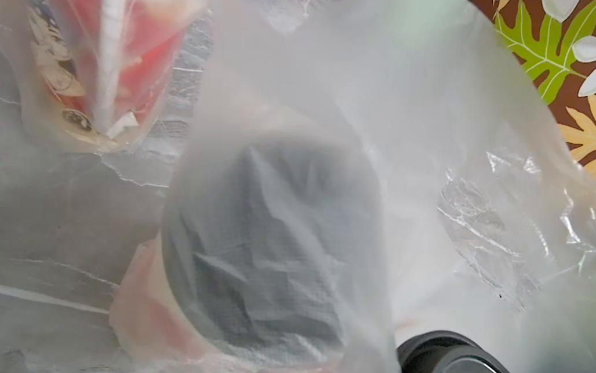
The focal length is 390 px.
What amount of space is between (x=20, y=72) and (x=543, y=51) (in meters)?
0.766

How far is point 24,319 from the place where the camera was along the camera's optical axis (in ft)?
0.867

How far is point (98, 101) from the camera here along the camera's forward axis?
0.248 meters

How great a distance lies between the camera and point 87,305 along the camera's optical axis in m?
0.279

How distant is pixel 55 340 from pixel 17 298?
3.1 centimetres

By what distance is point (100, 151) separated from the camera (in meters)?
0.303

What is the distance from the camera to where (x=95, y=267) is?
29.1cm

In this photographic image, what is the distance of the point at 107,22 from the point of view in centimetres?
19.3

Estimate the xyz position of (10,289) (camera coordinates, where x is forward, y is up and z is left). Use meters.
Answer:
(0.268, -0.057, 0.162)

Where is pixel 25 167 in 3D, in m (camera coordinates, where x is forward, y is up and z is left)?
(0.300, 0.010, 0.170)

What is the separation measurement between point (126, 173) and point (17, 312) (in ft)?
0.346

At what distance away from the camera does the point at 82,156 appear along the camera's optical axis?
31.8cm

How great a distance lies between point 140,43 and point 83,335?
169 mm

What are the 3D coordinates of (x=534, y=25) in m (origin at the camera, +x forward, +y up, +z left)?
(0.687, 0.294, -0.455)

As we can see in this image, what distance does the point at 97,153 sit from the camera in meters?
0.313

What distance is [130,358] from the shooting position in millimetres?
275
